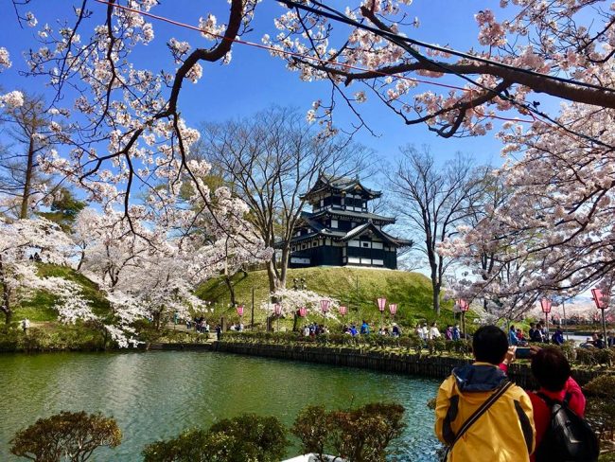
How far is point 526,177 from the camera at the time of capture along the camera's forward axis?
8305 mm

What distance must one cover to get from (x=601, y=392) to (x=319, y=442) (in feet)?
14.4

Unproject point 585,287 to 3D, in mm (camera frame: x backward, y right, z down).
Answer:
(-7273, 4773, 968)

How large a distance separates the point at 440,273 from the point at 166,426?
81.7ft

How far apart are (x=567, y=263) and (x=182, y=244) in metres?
6.94

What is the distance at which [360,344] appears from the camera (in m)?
19.0

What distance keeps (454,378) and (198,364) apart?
55.3 feet

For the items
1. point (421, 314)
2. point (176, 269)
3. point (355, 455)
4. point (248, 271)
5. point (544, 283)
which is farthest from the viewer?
point (248, 271)

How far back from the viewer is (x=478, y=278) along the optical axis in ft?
40.3

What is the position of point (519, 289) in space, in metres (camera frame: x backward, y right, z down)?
(-8.41, 4.22, 1.16)

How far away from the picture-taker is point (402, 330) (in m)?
28.5

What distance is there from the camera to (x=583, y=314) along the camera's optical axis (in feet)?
133

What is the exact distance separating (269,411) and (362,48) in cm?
756

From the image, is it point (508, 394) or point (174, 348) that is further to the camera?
point (174, 348)

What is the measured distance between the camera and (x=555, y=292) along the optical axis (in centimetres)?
836

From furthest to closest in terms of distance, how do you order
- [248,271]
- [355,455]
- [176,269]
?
[248,271] > [176,269] > [355,455]

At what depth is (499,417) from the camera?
2.04m

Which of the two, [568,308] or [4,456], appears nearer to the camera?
[4,456]

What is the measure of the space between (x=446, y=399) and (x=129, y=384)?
12705 millimetres

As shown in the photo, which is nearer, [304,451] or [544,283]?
[304,451]

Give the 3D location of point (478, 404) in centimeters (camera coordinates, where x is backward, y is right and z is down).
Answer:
(-208, 84, 85)

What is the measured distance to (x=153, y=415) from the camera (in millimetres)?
9219

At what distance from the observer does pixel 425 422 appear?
859 centimetres
